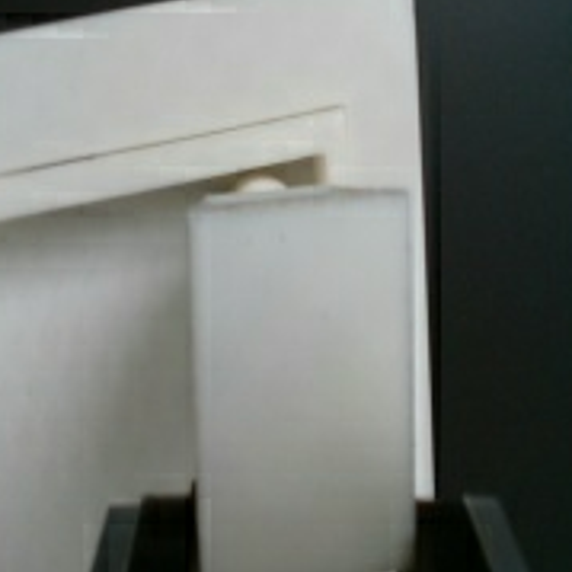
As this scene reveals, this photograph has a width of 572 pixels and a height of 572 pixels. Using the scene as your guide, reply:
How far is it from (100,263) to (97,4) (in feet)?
0.149

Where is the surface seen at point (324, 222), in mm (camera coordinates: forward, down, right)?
(70, -5, 5)

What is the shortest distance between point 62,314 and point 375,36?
0.108m

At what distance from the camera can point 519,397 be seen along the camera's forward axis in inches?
7.21

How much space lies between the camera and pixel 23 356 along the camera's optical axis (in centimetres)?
15.9

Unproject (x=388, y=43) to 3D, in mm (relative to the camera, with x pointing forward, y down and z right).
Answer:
(138, -37, 28)

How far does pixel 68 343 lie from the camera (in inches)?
6.33

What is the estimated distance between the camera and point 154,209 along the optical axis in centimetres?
16.0

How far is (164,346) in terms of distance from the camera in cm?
16.5

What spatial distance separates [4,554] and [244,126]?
0.114 metres

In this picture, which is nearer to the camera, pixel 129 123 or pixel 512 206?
pixel 129 123

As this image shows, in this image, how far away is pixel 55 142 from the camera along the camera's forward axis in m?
0.130

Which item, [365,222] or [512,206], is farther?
[512,206]

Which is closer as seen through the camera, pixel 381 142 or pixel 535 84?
pixel 381 142

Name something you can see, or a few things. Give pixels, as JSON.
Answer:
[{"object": "leg", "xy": [305, 359]}]

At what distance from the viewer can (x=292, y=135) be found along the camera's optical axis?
5.41 inches

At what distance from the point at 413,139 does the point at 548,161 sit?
6.4cm

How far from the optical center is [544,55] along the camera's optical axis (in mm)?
172
